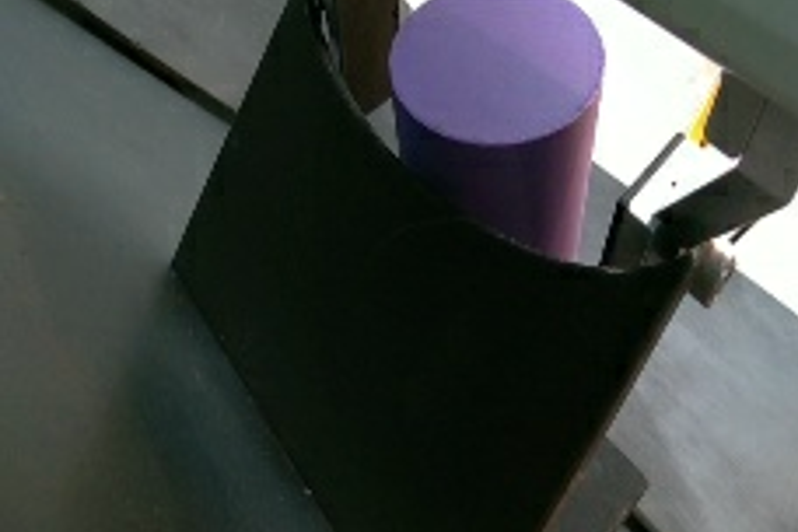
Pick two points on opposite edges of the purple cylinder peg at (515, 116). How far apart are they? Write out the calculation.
True span ≈ 4.3 cm
Edges: (395, 100), (593, 127)
Span in pixels = √((593 - 395)² + (127 - 100)²) = 200 px
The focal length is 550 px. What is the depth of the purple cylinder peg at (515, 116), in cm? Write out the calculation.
Distance from the camera = focal length · true span / span in pixels = 550 · 4.3 / 200 = 11.8 cm
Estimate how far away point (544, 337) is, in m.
0.10
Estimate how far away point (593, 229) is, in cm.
42.7
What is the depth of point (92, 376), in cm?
10.2
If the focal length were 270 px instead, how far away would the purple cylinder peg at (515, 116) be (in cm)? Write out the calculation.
Distance from the camera = focal length · true span / span in pixels = 270 · 4.3 / 200 = 5.8 cm
